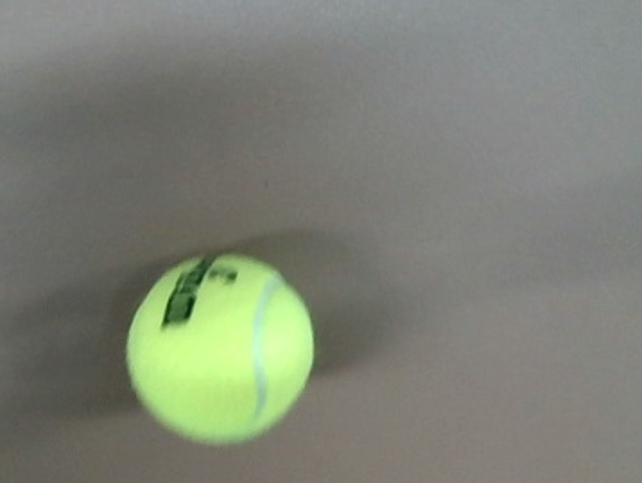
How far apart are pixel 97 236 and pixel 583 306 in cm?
20.5

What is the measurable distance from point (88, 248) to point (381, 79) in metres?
0.132

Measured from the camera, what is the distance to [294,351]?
0.828 feet

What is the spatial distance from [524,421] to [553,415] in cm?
1.3

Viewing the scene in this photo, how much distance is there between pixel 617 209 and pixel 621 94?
0.045 m

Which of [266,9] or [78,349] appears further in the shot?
[78,349]

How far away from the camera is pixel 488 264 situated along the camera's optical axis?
292 millimetres

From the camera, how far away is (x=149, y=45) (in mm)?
251

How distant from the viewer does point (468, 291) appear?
0.296 m

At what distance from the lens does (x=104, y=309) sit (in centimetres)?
28.6

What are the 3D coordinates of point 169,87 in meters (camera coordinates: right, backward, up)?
(-0.056, -0.257, 0.056)

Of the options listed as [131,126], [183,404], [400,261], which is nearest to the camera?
[183,404]

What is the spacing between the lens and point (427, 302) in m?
0.296

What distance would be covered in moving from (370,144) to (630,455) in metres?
0.198

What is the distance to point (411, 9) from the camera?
0.255 meters

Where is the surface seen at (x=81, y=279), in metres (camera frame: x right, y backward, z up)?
(-0.099, -0.280, -0.015)

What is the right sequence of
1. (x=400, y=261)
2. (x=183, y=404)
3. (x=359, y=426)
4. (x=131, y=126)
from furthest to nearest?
(x=359, y=426)
(x=400, y=261)
(x=131, y=126)
(x=183, y=404)

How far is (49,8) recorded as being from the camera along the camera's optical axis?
0.798 feet

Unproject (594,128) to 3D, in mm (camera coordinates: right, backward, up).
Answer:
(102, -276, 42)

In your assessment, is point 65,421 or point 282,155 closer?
point 282,155

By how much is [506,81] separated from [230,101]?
0.333 feet

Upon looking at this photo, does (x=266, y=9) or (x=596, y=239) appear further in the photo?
(x=596, y=239)

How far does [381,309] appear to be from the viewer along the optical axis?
0.971ft
